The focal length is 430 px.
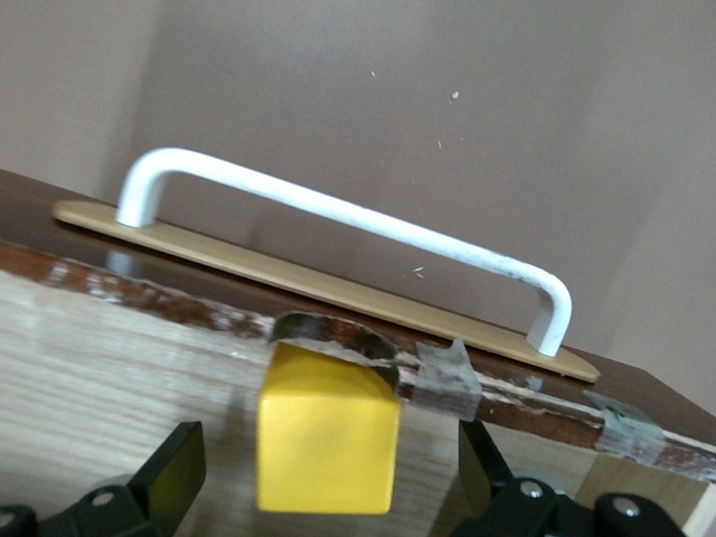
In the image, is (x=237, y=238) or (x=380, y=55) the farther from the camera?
(x=237, y=238)

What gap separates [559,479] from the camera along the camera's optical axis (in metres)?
0.195

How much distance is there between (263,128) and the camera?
280mm

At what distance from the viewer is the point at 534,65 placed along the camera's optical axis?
276 millimetres

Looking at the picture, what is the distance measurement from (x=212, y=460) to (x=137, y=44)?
0.245 meters

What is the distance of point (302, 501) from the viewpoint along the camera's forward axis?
5.26 inches

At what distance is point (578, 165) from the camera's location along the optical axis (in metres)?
0.294

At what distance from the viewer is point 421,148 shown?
28.7 cm

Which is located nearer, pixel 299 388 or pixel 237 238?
pixel 299 388

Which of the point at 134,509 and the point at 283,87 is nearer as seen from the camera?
the point at 134,509

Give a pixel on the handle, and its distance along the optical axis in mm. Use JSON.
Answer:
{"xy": [348, 218], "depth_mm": 147}

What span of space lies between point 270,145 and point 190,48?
2.91 inches

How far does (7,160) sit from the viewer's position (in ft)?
0.905

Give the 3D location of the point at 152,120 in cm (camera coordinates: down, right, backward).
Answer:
(-9.6, -13.3, -27.6)

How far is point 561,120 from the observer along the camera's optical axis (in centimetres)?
28.6

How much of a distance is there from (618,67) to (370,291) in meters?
0.243

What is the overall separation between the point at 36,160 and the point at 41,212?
0.185m

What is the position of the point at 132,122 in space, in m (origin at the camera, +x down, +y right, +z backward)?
(-0.095, -0.146, -0.275)

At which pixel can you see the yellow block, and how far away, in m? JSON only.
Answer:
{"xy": [328, 432], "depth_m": 0.128}
